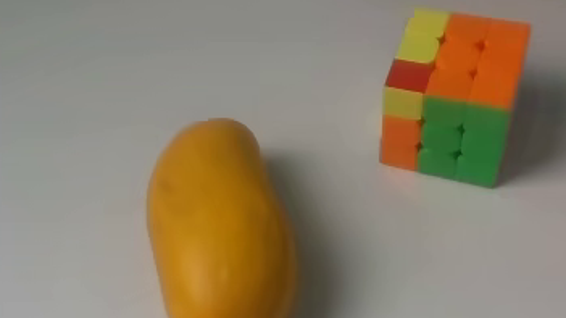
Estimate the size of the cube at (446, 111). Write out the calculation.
Real size: about 7.7 cm
Edge pixels: (432, 175), (467, 16)
Size in pixels = sqrt((467 - 432)^2 + (175 - 16)^2) = 163 px
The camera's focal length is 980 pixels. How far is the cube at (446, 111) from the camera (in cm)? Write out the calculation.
Distance = focal length * real size / size in pixels = 980 * 7.7 / 163 = 46.3 cm
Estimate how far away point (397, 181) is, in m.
0.480
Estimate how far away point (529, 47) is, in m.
0.530
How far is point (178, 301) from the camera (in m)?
0.399
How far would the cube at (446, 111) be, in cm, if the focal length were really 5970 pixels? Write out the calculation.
Distance = focal length * real size / size in pixels = 5970 * 7.7 / 163 = 282.0 cm
